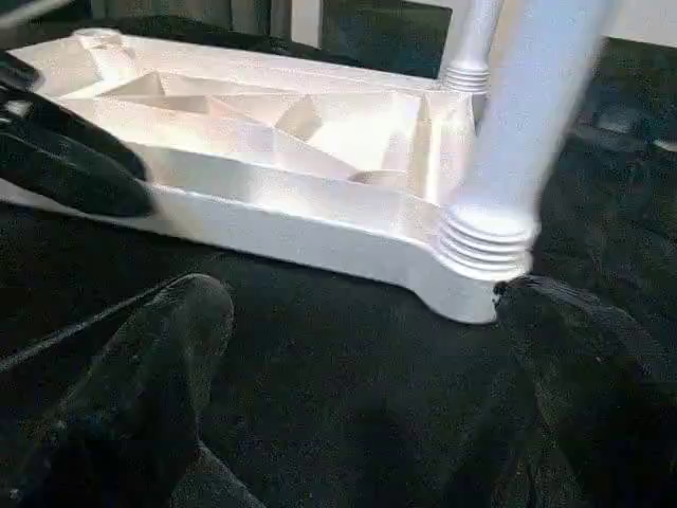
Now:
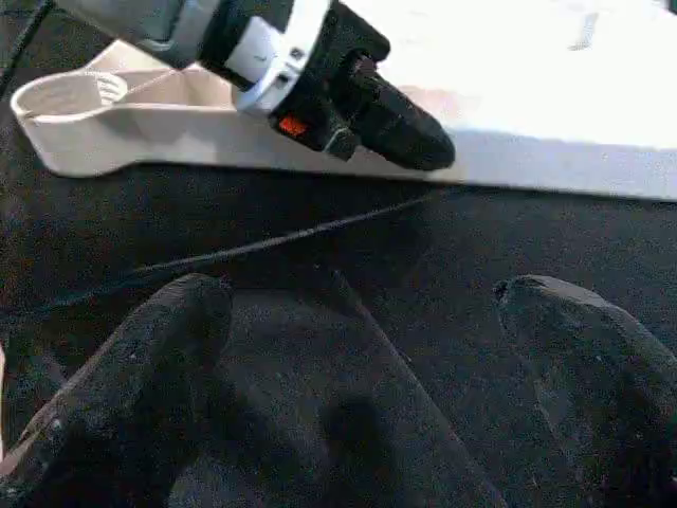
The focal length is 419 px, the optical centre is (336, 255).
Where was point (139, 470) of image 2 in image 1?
on the gripper
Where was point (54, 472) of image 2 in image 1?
on the gripper
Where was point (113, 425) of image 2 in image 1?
on the gripper
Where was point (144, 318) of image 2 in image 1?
on the gripper
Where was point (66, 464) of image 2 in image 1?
on the gripper
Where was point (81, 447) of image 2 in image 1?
on the gripper
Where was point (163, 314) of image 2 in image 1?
on the gripper
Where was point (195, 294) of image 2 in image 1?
on the gripper
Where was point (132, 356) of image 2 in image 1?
on the gripper
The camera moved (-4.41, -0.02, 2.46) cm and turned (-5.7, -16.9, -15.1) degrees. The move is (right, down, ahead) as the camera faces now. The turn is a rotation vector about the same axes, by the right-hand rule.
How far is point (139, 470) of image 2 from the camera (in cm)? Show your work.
In image 1: it moves with the camera, so can't triangulate
Depth by eye ≈ 6.2 cm
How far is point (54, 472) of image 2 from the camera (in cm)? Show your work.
In image 1: it moves with the camera, so can't triangulate
Depth by eye ≈ 4.9 cm
